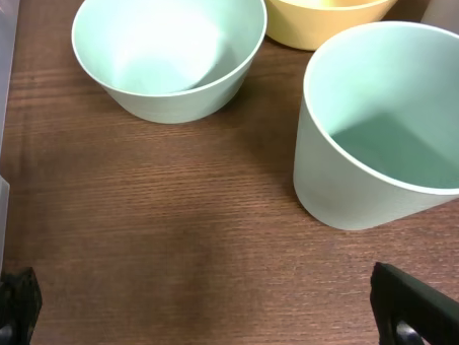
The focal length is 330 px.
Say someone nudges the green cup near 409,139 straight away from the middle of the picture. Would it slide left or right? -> Right
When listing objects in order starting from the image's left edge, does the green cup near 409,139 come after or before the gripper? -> After
